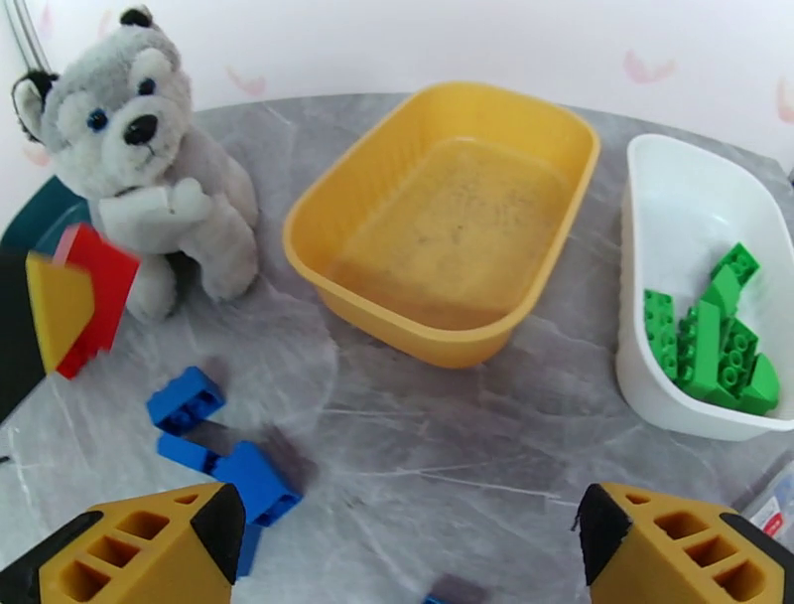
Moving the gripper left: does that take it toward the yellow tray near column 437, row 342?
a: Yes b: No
b
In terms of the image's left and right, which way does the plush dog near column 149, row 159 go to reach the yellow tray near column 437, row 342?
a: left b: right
b
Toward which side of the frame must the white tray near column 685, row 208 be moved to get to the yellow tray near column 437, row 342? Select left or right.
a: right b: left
b
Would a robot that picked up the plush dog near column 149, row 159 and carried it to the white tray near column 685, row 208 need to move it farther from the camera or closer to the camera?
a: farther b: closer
a
